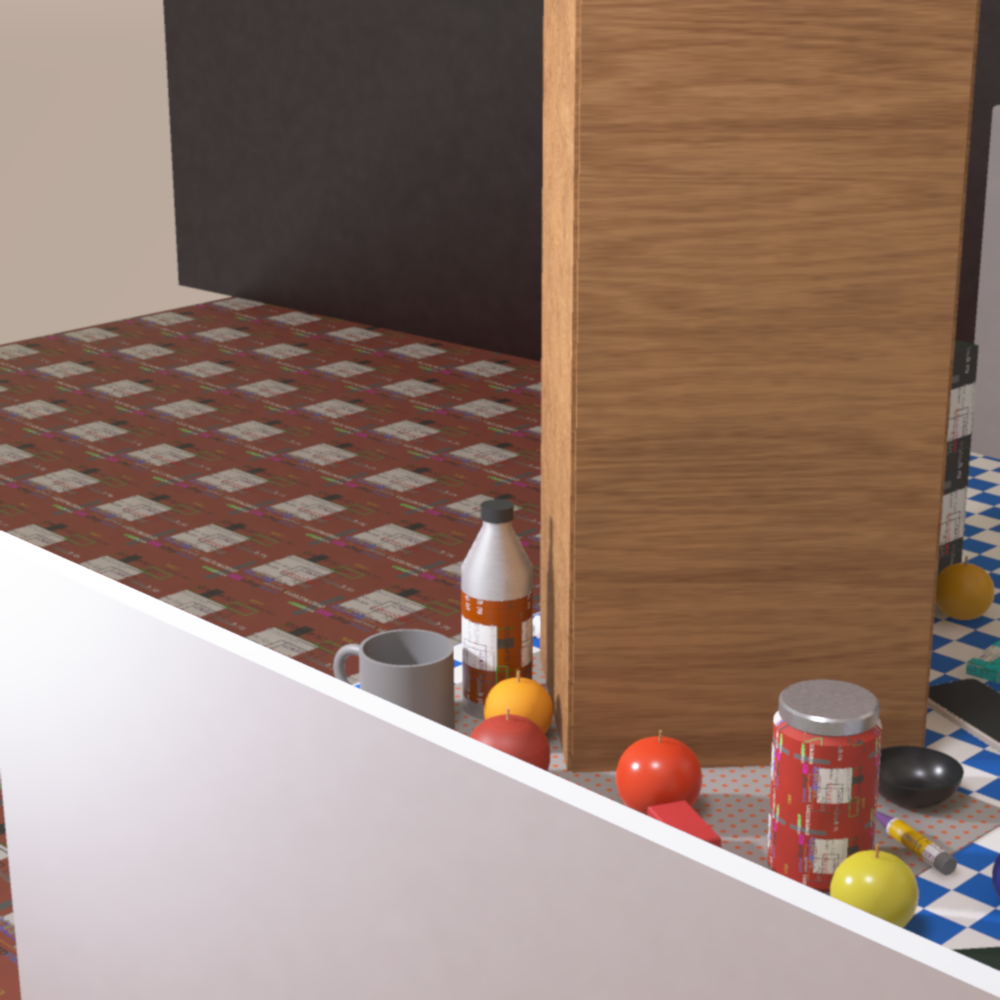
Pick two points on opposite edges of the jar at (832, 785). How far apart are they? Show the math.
True size ≈ 8.0 cm
Edges: (771, 783), (877, 788)
Apparent size = sqrt((877 - 771)^2 + (788 - 783)^2) = 106 px
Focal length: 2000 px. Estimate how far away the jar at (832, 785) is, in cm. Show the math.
Depth = focal length * true size / apparent size = 2000 * 8.0 / 106 = 150.9 cm
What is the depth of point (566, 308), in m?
1.652
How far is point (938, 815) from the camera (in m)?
1.666
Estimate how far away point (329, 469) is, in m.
5.144
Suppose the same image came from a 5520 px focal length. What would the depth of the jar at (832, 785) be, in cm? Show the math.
Depth = focal length * true size / apparent size = 5520 * 8.0 / 106 = 416.6 cm
